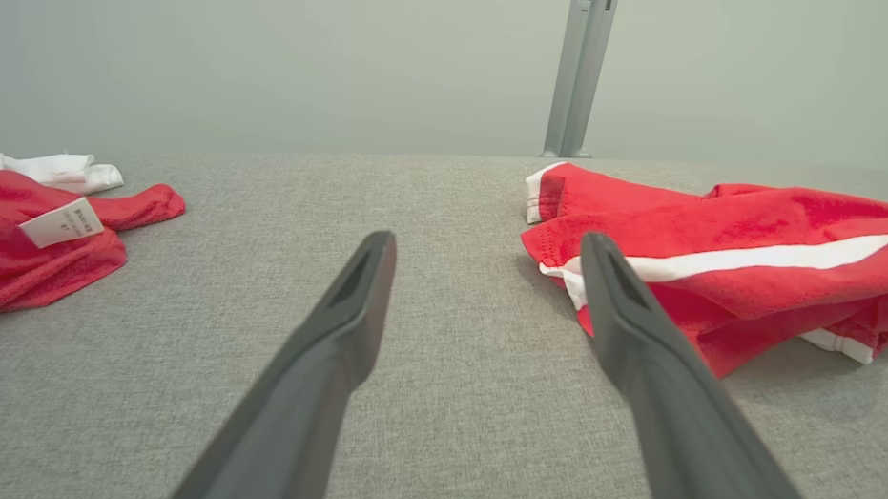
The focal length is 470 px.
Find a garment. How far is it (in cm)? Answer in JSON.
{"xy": [843, 271], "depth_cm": 19.8}
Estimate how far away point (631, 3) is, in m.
0.679
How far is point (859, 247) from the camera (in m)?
0.216
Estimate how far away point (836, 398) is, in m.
0.231
